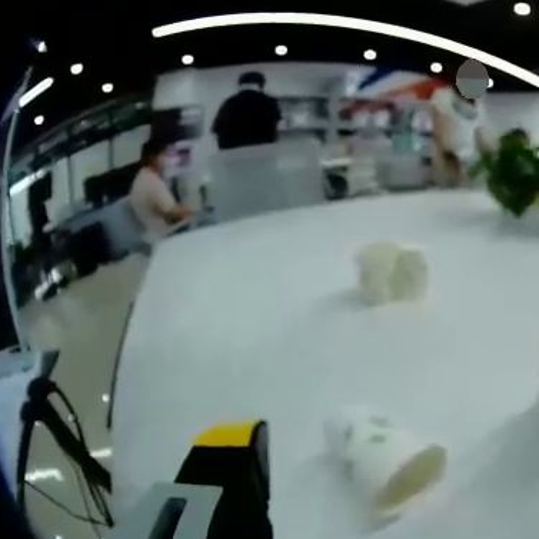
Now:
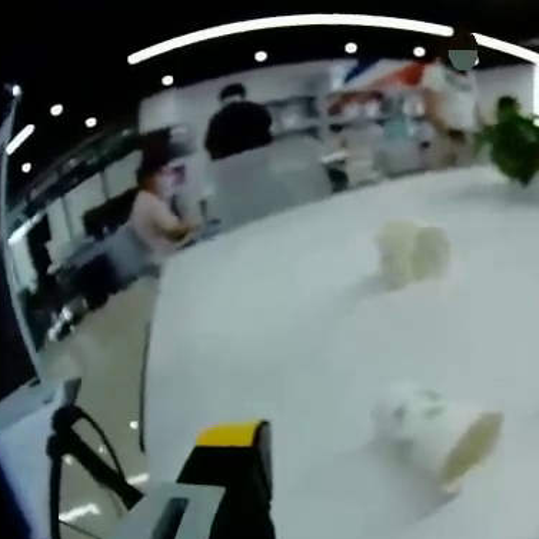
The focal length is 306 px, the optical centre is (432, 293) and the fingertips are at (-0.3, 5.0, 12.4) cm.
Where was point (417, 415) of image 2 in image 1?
[362, 439]
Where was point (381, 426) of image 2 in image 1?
[331, 442]
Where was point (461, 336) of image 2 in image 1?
[424, 363]
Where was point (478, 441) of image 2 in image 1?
[421, 471]
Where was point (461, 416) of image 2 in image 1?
[406, 445]
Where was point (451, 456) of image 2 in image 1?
[390, 484]
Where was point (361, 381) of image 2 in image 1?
[321, 394]
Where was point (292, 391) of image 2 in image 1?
[256, 394]
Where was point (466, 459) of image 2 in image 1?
[408, 487]
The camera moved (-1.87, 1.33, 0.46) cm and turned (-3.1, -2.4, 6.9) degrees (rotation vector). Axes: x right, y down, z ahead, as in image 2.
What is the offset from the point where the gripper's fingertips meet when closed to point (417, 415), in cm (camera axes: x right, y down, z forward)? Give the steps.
Same point in image 1: (362, 439)
Lens distortion: too large to triangulate
Estimated depth ≈ 20.9 cm
Right of the camera ≈ -1.1 cm
Down from the camera ≈ 8.8 cm
From the fingertips = (right, down, depth) − fingertips = (-1.1, 8.8, 20.9) − (-0.3, 5.0, 12.4) = (-0.8, 3.8, 8.5) cm
Between the fingers? no
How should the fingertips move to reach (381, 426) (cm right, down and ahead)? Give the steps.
Same point in image 1: (331, 442)
Lens distortion: too large to triangulate
Estimated depth ≈ 23.0 cm
Right of the camera ≈ -4.2 cm
Down from the camera ≈ 10.9 cm
From the fingertips = (right, down, depth) − fingertips = (-4.2, 10.9, 23.0) − (-0.3, 5.0, 12.4) = (-3.9, 5.9, 10.6) cm
Between the fingers? no
